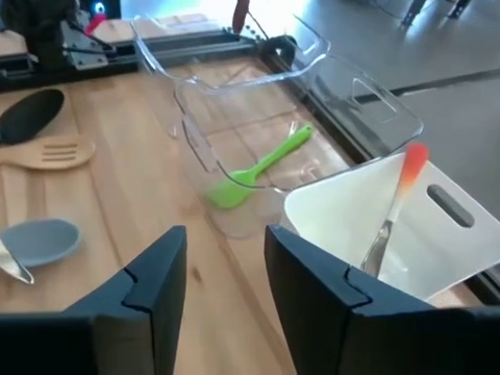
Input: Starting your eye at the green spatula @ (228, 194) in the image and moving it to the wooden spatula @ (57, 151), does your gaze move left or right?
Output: left
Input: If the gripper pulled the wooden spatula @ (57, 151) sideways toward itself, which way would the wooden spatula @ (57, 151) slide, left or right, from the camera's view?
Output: right
